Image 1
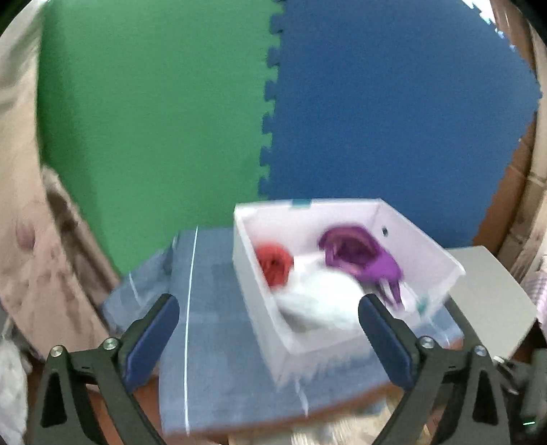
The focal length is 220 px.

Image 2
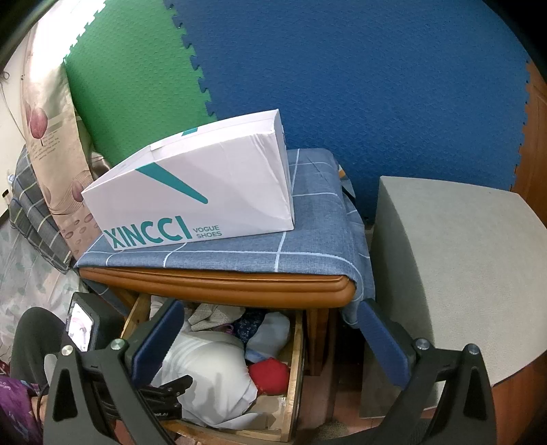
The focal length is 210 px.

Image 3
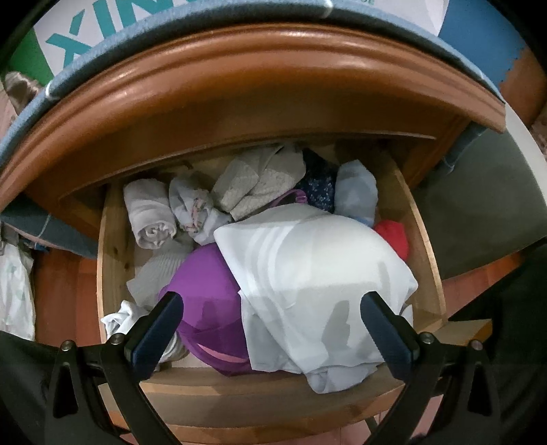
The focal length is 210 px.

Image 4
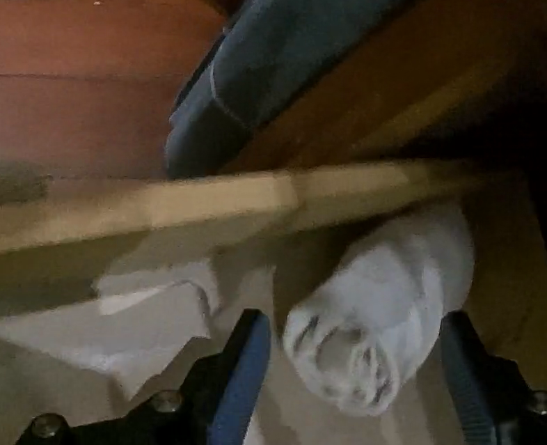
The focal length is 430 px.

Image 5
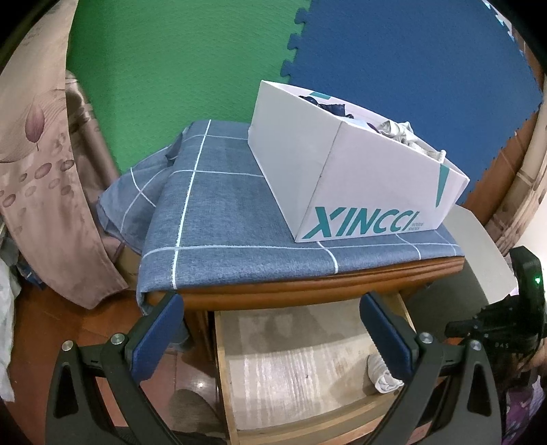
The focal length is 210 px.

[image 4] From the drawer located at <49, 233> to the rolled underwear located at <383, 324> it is 10.9 cm.
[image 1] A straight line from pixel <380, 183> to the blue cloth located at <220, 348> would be 53.6 cm long.
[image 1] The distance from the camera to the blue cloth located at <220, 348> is 24.2 cm.
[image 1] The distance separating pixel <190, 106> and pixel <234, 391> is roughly 50.0 cm.
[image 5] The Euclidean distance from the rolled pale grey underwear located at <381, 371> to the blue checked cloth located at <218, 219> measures 39.8 cm.
